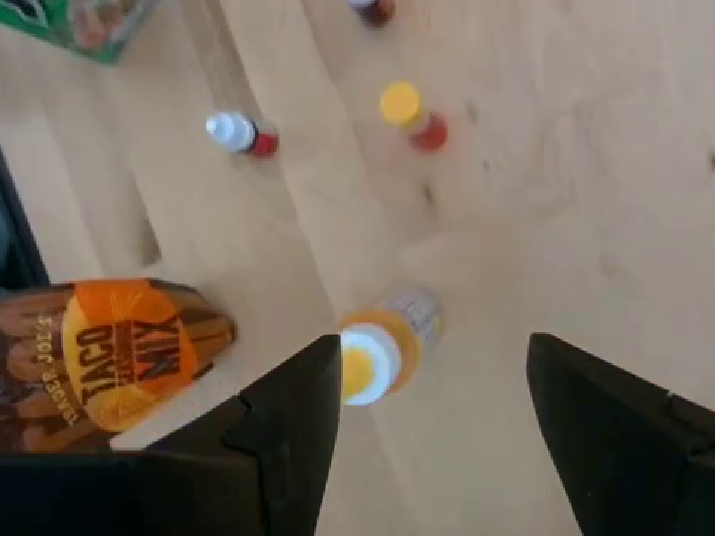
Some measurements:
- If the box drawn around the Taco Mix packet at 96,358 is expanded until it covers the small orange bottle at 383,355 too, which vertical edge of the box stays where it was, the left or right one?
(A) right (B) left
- B
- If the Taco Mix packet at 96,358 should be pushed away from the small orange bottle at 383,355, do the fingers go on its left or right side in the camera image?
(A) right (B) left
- A
